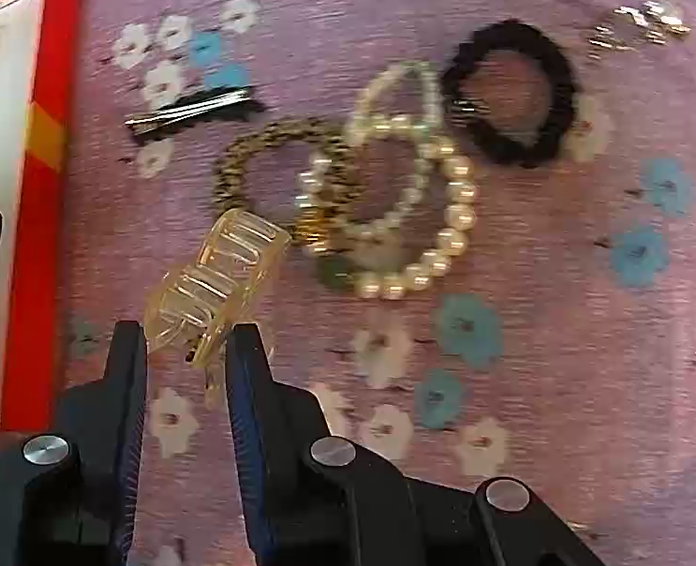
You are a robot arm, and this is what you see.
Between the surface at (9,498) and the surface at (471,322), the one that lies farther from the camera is the surface at (471,322).
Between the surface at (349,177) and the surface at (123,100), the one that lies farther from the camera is the surface at (123,100).
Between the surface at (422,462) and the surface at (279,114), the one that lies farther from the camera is the surface at (279,114).
